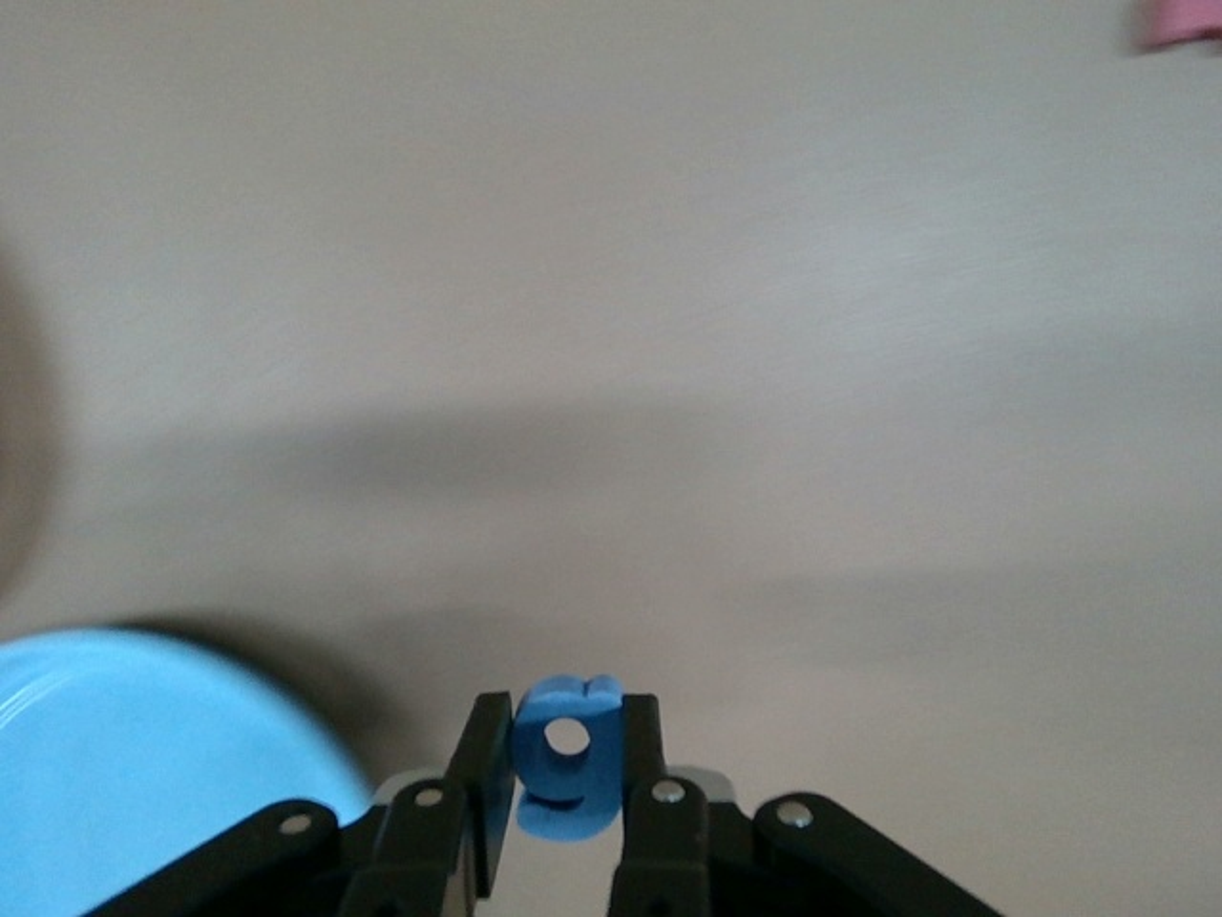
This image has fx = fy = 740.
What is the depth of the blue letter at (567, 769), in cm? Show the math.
Real size ~ 3.3 cm
Edges: (567, 677), (567, 841)
Apparent size = 841 - 677 = 164 px
Depth = focal length * real size / apparent size = 740 * 3.3 / 164 = 14.9 cm
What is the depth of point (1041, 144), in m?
0.228
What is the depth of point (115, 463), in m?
0.261
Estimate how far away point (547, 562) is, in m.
0.256
